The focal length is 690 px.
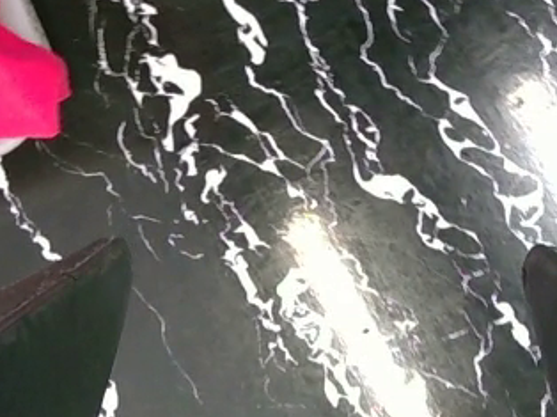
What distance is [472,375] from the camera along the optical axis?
1.315 feet

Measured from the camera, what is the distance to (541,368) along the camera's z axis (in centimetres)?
39.3

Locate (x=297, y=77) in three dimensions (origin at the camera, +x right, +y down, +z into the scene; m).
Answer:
(0.011, -0.077, 0.400)

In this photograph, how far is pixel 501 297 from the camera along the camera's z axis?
39.3 centimetres

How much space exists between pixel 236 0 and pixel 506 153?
18.0cm

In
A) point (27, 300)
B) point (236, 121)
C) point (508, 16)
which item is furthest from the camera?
point (236, 121)

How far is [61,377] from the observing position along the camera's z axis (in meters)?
0.116

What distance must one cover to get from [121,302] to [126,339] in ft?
0.977

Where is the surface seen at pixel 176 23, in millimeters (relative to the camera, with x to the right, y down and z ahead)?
(-60, -109, 409)

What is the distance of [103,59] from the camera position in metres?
0.419

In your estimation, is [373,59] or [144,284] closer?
[373,59]

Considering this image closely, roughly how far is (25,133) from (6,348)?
209 millimetres

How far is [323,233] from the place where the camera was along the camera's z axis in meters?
0.407

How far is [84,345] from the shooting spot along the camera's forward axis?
12.6cm

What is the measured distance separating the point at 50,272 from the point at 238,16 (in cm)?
30.5

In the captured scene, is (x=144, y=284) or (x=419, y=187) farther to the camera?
(x=144, y=284)

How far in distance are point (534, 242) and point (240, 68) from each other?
7.79 inches

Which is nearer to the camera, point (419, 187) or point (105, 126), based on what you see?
point (419, 187)

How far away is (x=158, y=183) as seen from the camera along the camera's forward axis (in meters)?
0.421

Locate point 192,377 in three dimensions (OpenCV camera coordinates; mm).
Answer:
(-51, 101, 430)

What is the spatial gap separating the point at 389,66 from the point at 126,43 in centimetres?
15.7

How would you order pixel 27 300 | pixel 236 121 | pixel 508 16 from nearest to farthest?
1. pixel 27 300
2. pixel 508 16
3. pixel 236 121

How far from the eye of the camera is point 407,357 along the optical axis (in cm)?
40.6
